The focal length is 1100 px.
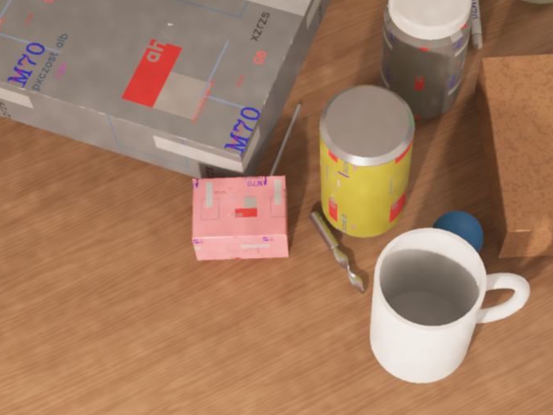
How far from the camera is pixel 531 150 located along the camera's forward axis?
0.833 m

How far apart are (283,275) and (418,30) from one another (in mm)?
211

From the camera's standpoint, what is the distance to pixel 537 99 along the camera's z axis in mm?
854

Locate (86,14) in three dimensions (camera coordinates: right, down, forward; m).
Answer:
(-0.153, -0.156, 0.895)

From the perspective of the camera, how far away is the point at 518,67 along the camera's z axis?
2.848ft

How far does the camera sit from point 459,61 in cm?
84.5

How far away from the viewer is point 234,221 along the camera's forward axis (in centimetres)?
82.6

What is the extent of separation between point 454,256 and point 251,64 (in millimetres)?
230

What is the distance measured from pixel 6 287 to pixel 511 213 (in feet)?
1.273

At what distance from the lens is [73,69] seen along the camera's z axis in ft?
2.856

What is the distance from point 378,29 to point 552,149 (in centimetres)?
20.0

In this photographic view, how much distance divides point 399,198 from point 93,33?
0.280 meters

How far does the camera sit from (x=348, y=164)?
758mm

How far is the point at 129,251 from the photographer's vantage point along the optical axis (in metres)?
0.863

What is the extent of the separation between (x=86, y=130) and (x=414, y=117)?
0.265m

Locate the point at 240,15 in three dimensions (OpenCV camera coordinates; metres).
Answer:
(-0.029, -0.155, 0.887)

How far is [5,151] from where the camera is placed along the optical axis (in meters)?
0.910

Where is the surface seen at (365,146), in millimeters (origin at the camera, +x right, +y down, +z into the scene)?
(61, -42, 755)
